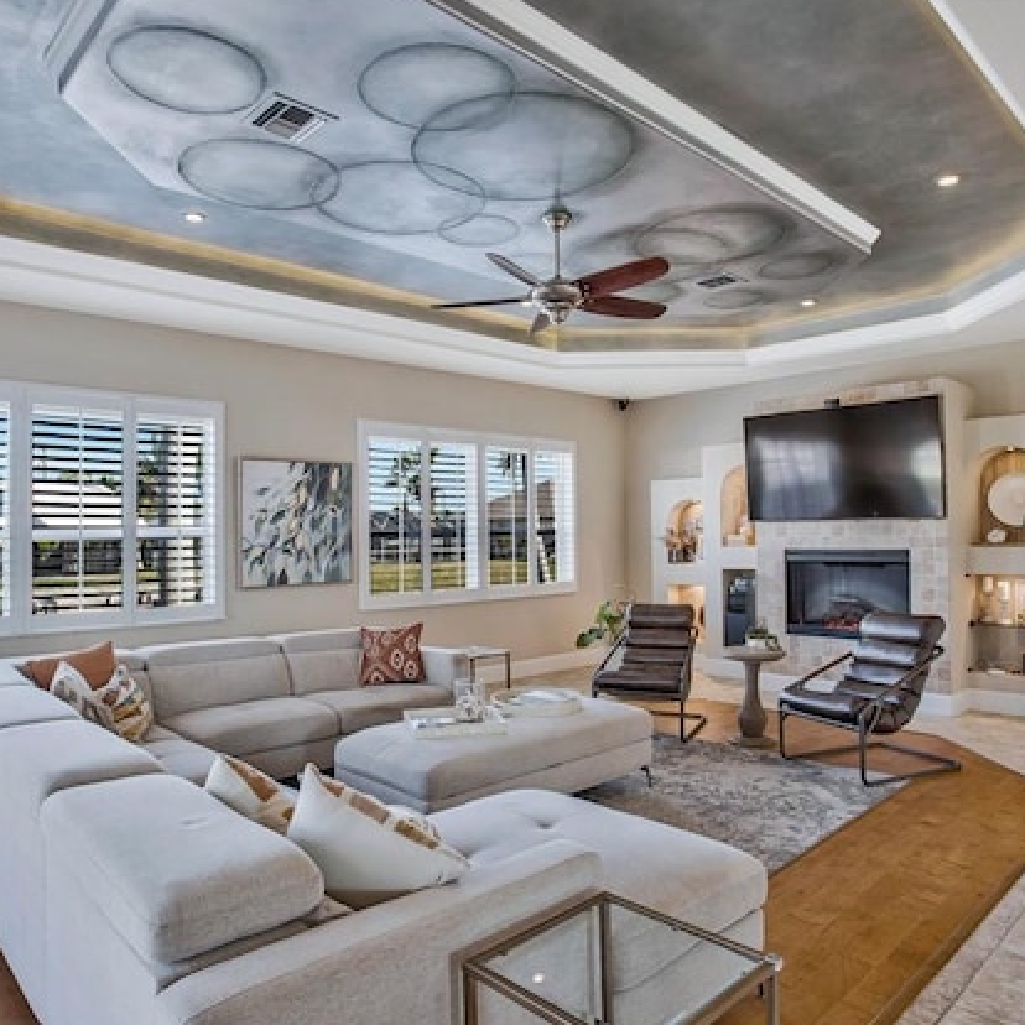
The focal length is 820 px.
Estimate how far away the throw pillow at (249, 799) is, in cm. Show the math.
Edge pixels: (209, 769), (292, 815)
True size ≈ 24.5 cm
Size in the image = √((292 - 209)² + (815 - 769)²) = 95 px
Depth = focal length · true size / size in the image = 820 · 24.5 / 95 = 211.5 cm
